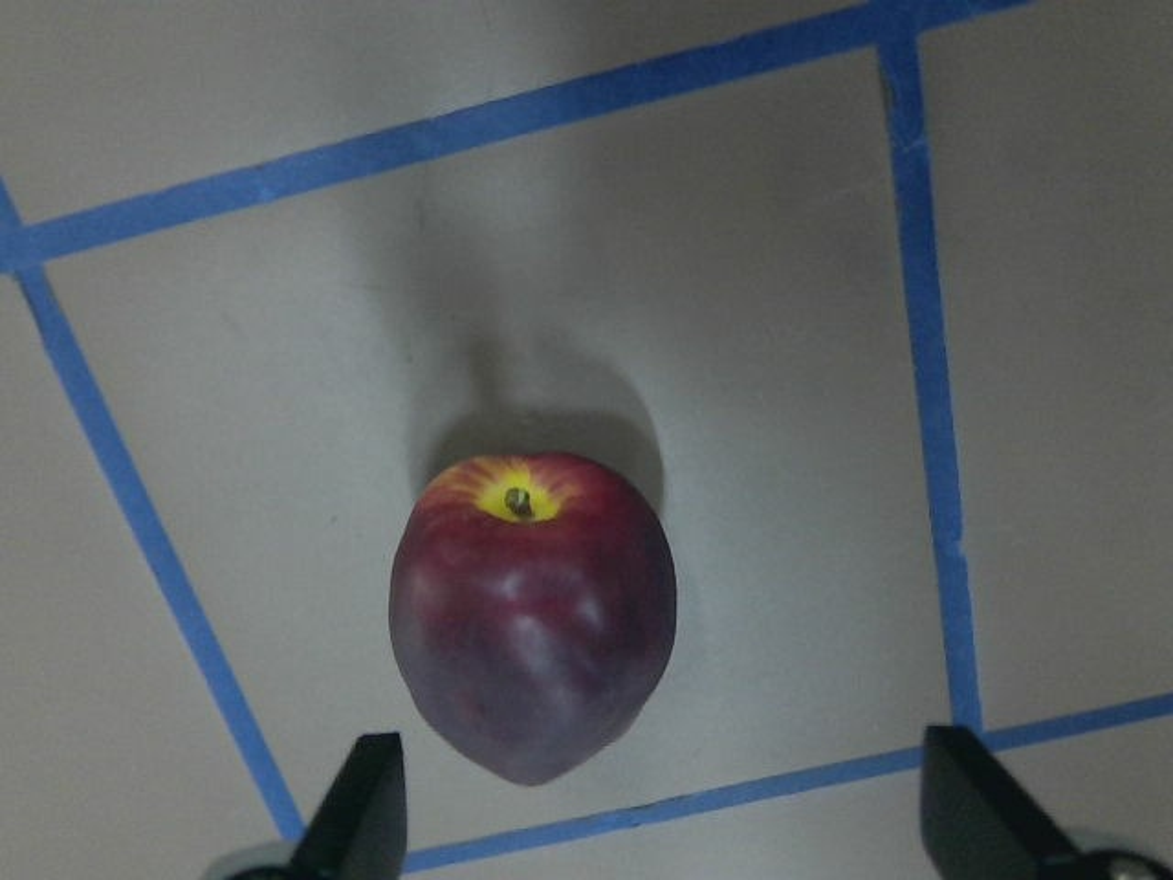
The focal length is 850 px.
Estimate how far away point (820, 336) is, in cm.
24.2
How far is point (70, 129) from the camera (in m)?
0.214
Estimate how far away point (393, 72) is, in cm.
21.3
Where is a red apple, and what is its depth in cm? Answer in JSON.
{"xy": [536, 578], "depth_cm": 19.6}
